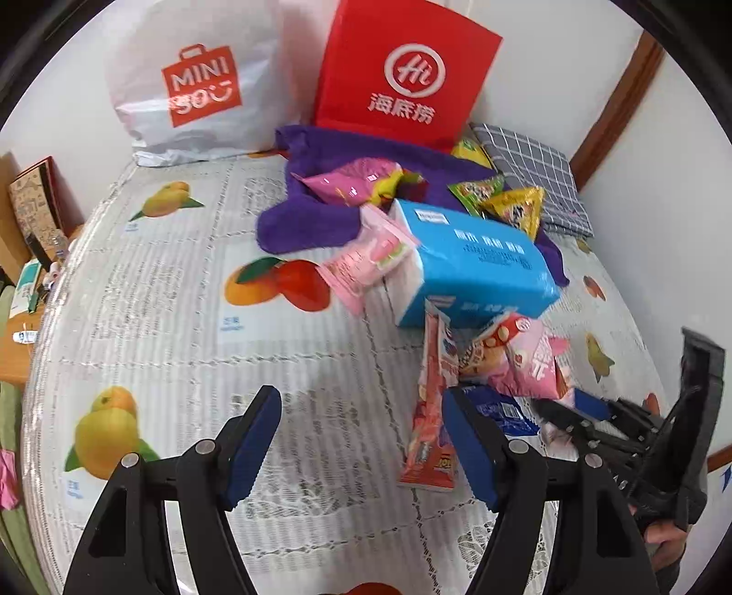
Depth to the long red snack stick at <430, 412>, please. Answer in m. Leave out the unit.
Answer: 0.162
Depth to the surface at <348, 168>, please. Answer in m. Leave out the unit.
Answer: 0.224
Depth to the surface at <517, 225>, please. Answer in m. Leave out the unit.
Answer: 0.293
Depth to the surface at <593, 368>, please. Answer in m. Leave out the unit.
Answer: 0.252
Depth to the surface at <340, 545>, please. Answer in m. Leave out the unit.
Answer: 0.120
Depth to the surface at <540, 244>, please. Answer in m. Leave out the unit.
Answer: 0.321
